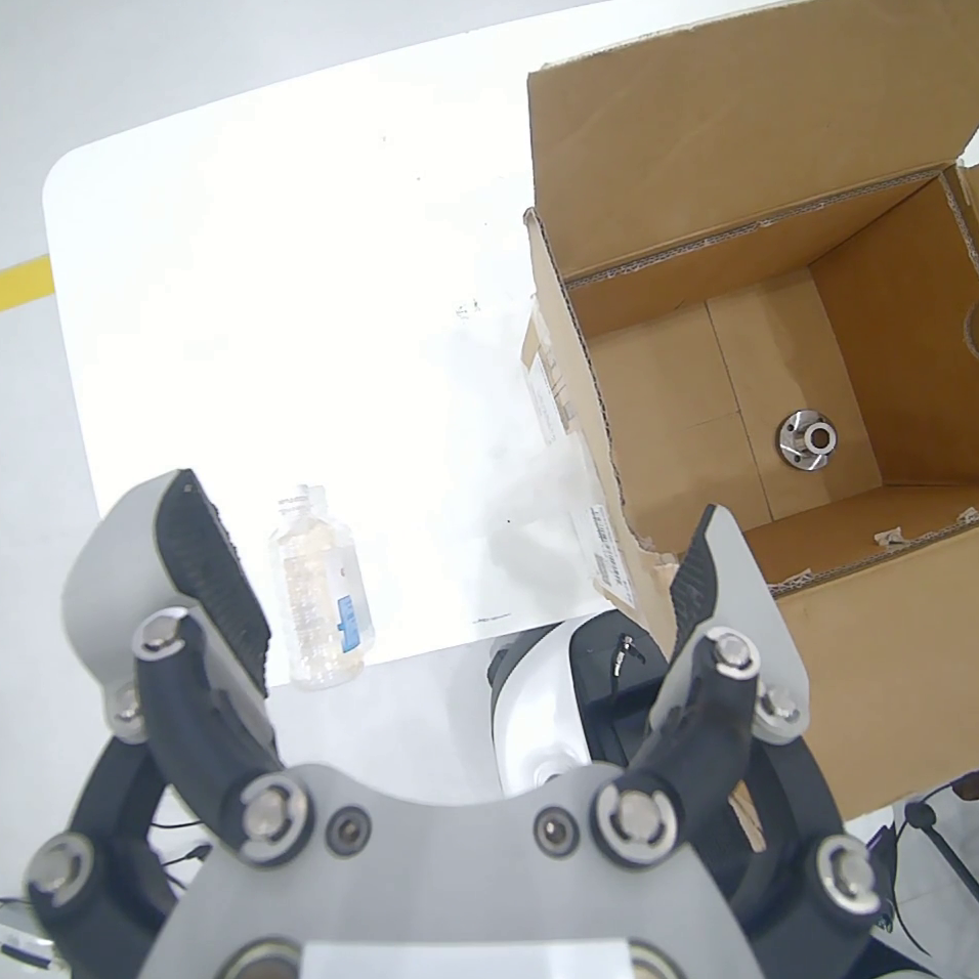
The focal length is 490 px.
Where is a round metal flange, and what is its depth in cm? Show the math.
Pixel: (807, 438)
Opposite edges: (785, 419), (828, 462)
Size in pixels = √((828 - 785)² + (462 - 419)²) = 61 px
Physical size ≈ 5.5 cm
Depth = focal length × physical size / size in pixels = 490 × 5.5 / 61 = 44.2 cm
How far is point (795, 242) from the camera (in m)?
0.37
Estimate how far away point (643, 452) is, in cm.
46.6
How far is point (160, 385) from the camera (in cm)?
48.5
